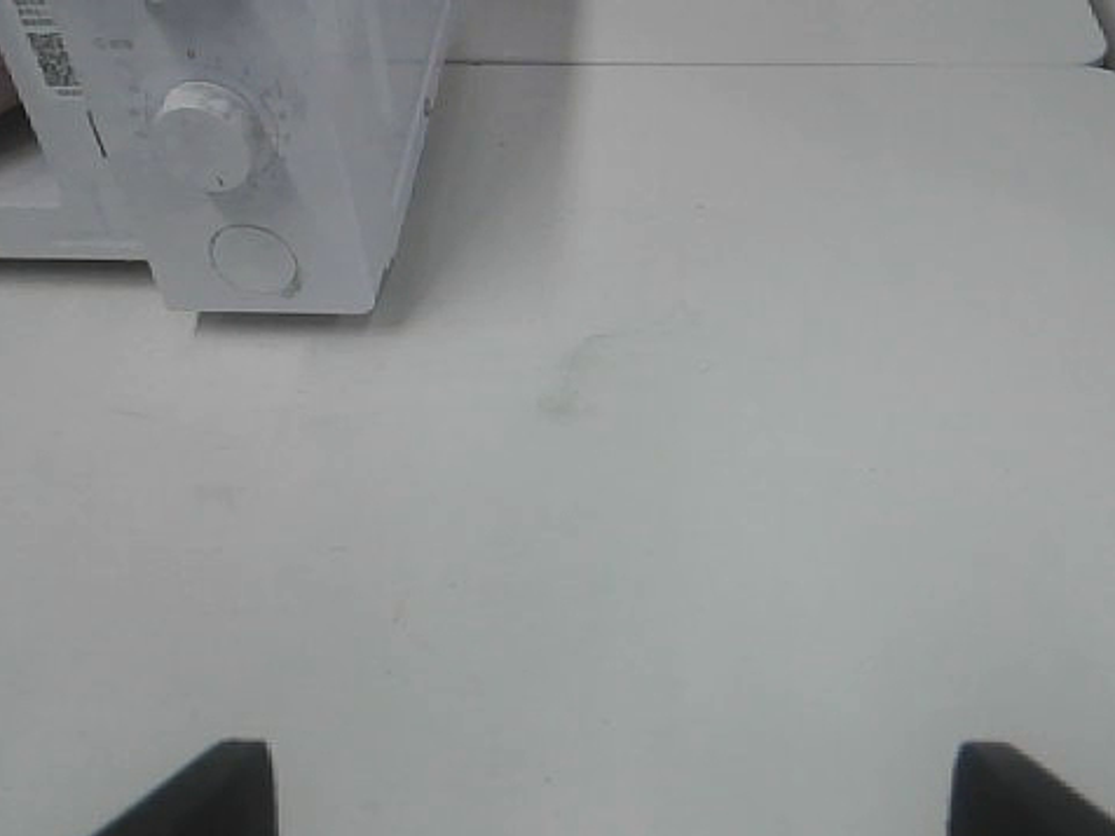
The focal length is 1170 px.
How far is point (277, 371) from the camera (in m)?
0.516
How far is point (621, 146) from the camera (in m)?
0.631
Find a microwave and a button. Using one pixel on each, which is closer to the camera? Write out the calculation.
Microwave: at (219, 141), depth ≈ 43.4 cm
Button: at (254, 258), depth ≈ 49.4 cm
Comparison: 43.4 < 49.4
Closer to the camera: microwave
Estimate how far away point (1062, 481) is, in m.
0.468
